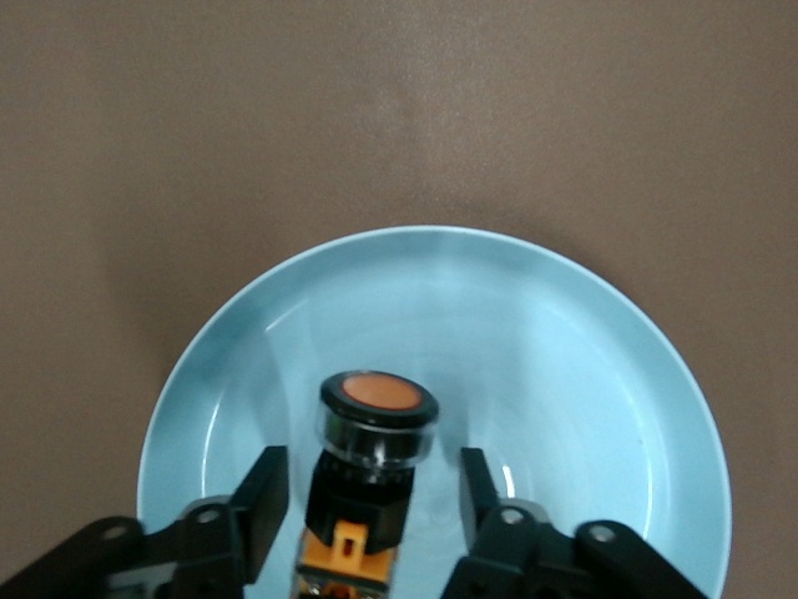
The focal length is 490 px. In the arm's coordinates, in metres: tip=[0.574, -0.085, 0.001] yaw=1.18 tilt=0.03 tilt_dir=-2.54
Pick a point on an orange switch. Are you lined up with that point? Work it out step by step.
Orange switch: pixel (370, 468)
Spot straight below the gripper: (372, 487)
Gap right in the picture: about 0.003 m
Gap up in the picture: about 0.019 m
Picture right, in the arm's axes = (cos(yaw), sin(yaw)) = (cos(1.18), sin(1.18)) = (0.381, 0.925)
Picture up, in the arm's axes = (-sin(yaw), cos(yaw)) = (-0.925, 0.381)
Move = gap right * picture right + gap up * picture up = 0.003 * (0.381, 0.925) + 0.019 * (-0.925, 0.381) = (-0.016, 0.010) m
Target = tip + move = (0.574, -0.085) + (-0.016, 0.010) = (0.558, -0.075) m
Length of the move = sqrt((-0.016)^2 + 0.010^2) = 0.019 m
Lined up (within 0.02 m)? 0.019 < 0.02, so yes
